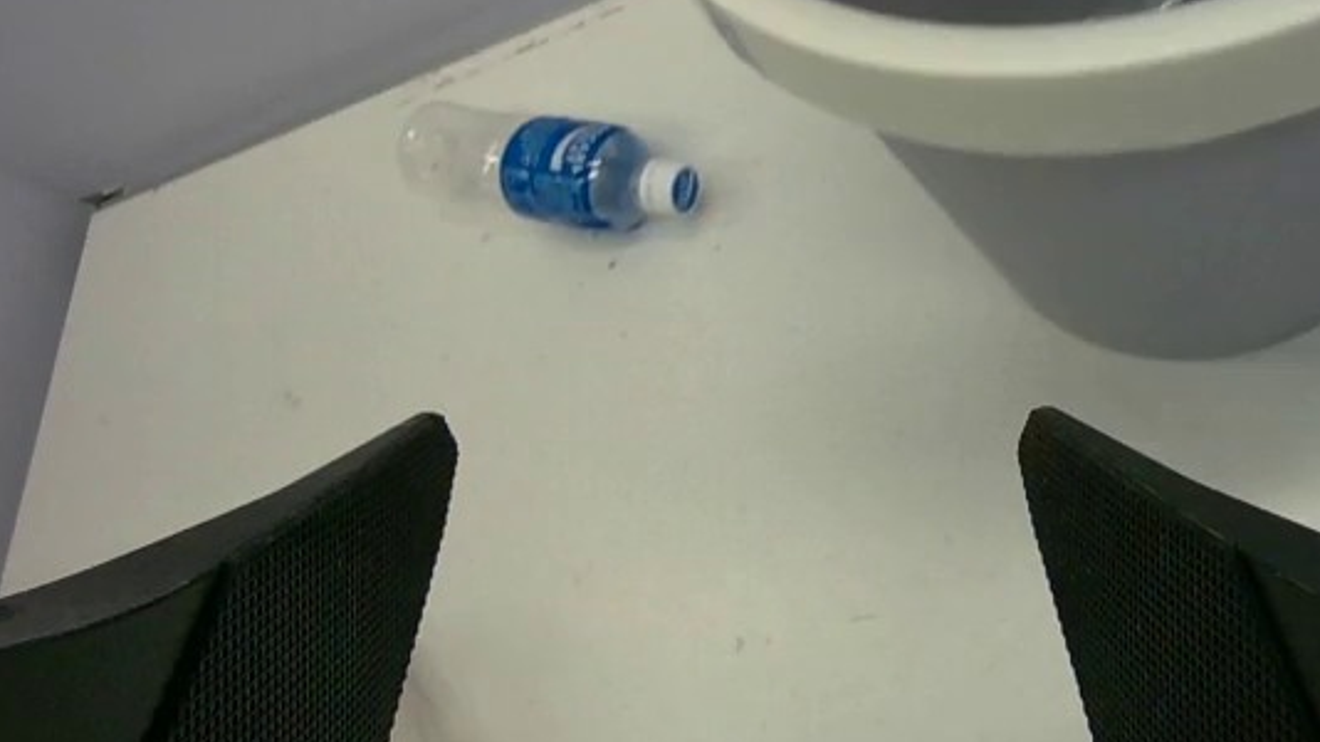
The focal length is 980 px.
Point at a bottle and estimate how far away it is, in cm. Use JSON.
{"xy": [574, 171], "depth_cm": 54.2}
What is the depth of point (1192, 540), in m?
0.094
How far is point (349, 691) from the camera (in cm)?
11.0
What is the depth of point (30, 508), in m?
0.764
